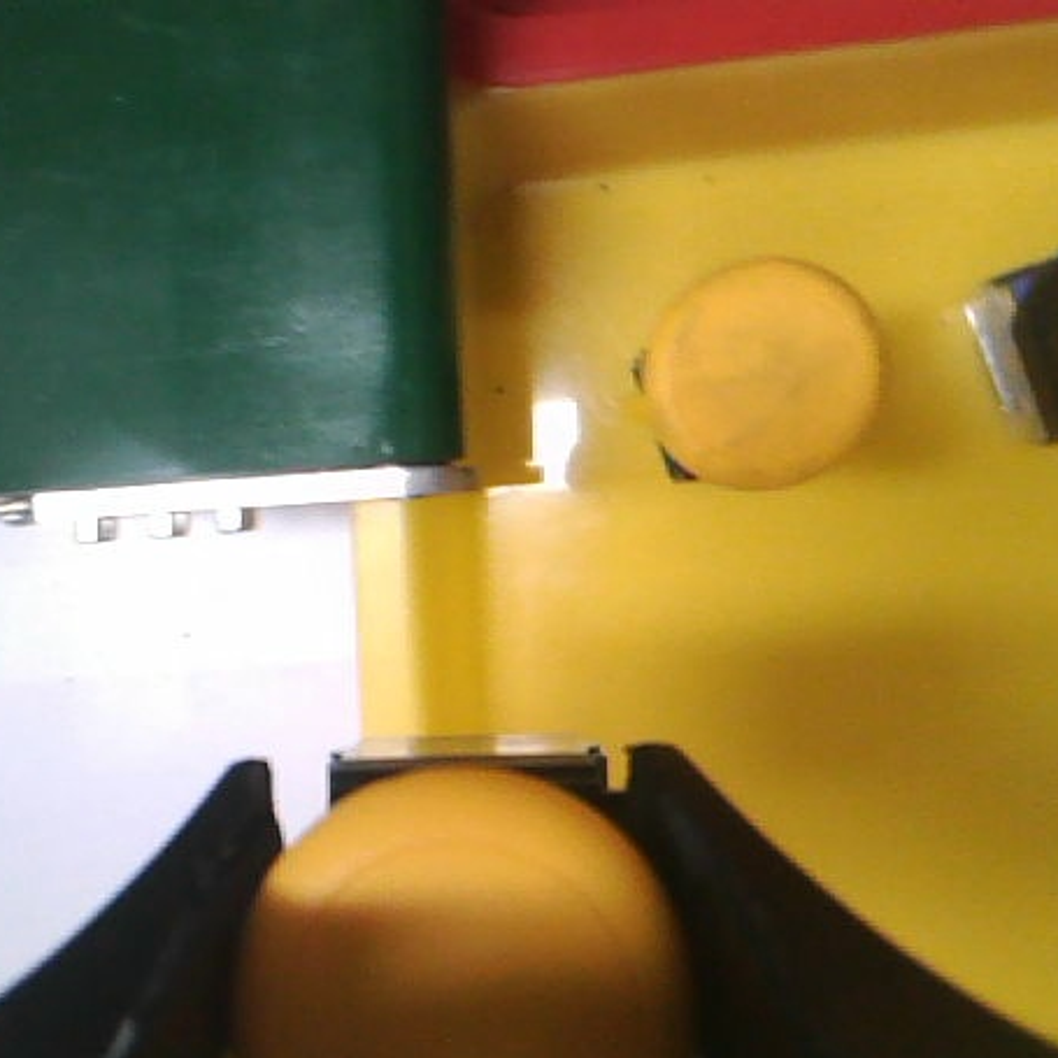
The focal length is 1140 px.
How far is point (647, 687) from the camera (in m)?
0.265
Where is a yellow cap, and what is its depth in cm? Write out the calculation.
Position in the image: (463, 947)
Edges: (245, 941), (680, 941)
Apparent size = 680 - 245 = 435 px
True size ≈ 3.4 cm
Distance from the camera = focal length · true size / apparent size = 1140 · 3.4 / 435 = 8.9 cm
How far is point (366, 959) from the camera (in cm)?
8.7
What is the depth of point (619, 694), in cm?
26.6
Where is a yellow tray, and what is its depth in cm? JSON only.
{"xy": [924, 652], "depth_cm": 25.5}
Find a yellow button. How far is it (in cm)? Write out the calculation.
Position in the image: (763, 361)
Edges: (645, 373), (880, 373)
Apparent size = 880 - 645 = 235 px
True size ≈ 3.7 cm
Distance from the camera = focal length · true size / apparent size = 1140 · 3.7 / 235 = 17.9 cm
